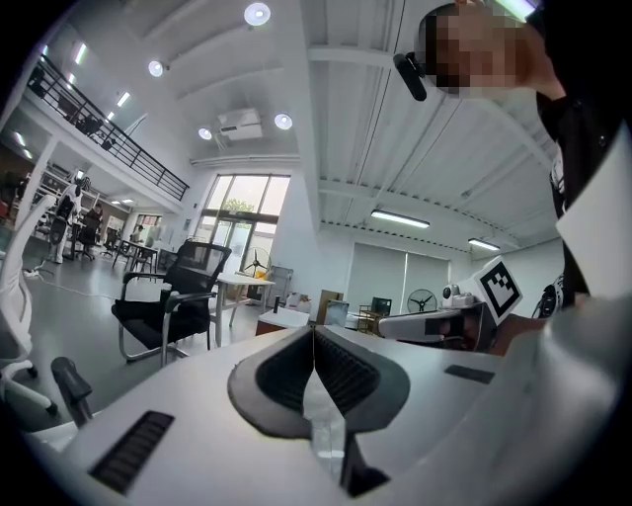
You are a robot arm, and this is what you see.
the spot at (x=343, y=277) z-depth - 394.8 cm
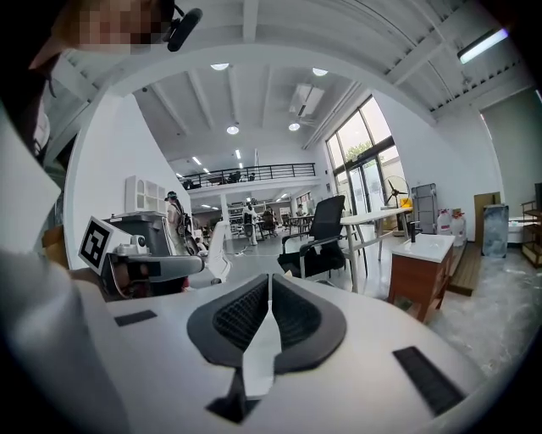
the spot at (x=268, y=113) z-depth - 482.4 cm
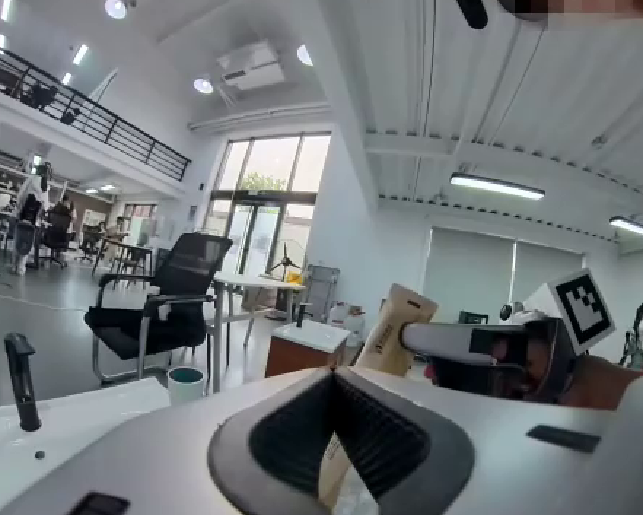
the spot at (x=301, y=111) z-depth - 463.9 cm
